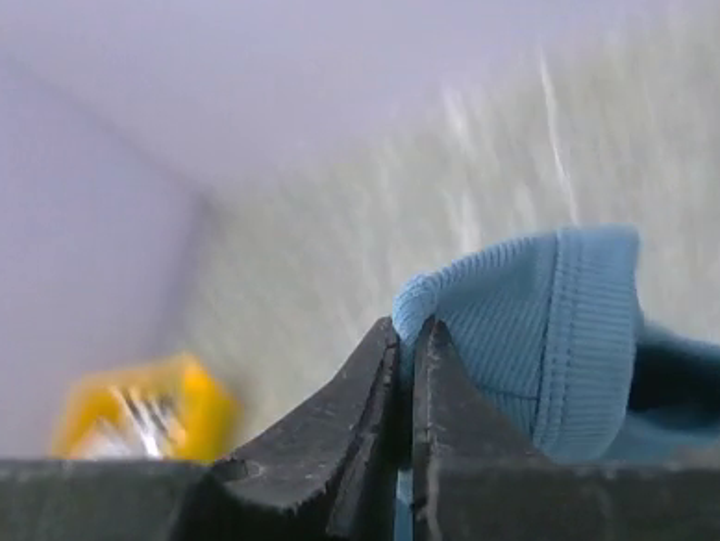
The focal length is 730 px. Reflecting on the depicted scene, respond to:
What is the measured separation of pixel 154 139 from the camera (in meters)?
1.036

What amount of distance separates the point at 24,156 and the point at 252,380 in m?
0.432

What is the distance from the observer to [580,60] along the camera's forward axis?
64.5 centimetres

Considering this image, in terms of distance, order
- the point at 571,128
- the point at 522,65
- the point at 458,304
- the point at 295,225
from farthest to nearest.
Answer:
the point at 295,225 > the point at 522,65 > the point at 571,128 > the point at 458,304

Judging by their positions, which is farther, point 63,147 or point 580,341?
point 63,147

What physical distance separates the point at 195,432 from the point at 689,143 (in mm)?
534

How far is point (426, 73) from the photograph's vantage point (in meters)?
0.801

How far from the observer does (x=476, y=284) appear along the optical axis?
14.9 centimetres

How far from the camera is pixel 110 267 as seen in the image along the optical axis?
0.987m

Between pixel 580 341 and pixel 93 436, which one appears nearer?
pixel 580 341

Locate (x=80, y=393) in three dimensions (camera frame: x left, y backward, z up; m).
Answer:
(0.338, -0.927, -0.149)

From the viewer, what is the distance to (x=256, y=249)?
87.0 centimetres

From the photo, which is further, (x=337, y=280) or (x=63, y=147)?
(x=63, y=147)

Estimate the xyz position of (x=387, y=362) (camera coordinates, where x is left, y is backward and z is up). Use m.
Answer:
(-0.005, -0.120, -0.015)

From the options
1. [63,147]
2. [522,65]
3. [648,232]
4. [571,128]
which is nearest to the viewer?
[648,232]

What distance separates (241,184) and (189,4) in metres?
0.249

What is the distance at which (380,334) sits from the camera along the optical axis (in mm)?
134

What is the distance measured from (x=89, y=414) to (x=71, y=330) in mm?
106

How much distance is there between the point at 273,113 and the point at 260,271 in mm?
217

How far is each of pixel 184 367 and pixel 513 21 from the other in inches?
19.48

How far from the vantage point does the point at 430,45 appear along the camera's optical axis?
772 millimetres

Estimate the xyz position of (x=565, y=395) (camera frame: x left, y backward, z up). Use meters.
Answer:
(-0.042, -0.147, -0.026)

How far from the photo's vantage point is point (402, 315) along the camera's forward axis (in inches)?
5.57
